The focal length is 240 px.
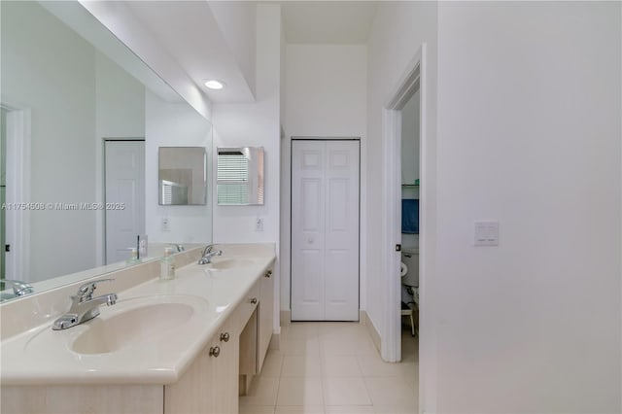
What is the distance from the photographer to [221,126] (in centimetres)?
214

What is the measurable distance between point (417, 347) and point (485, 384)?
1.15 m

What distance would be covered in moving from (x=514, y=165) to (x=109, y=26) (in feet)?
6.41

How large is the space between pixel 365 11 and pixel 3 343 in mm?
3054

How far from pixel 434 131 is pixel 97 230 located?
5.19 feet

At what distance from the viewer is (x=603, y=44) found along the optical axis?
1157 mm

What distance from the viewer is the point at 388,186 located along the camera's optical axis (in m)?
1.96

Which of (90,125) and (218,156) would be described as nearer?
(90,125)

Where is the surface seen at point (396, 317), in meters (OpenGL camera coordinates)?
(0.68, -0.88, -1.93)

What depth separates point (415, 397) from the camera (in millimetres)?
1600

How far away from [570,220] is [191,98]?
2.38 metres

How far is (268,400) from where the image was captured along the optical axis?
157cm

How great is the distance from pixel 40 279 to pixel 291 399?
1482mm

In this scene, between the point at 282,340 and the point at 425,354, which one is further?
the point at 282,340

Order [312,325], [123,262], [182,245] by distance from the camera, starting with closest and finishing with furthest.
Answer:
[123,262]
[182,245]
[312,325]

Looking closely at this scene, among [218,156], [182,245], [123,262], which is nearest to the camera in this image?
[123,262]

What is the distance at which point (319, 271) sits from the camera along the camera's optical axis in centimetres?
273

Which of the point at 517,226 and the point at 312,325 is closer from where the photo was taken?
the point at 517,226

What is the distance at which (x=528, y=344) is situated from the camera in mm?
1146

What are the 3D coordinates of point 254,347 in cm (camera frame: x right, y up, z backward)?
(-37, -91, -157)

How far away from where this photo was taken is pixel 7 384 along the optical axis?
0.57m

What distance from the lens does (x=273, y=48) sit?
2195mm

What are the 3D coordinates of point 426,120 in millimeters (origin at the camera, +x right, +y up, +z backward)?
(585, 437, -1228)
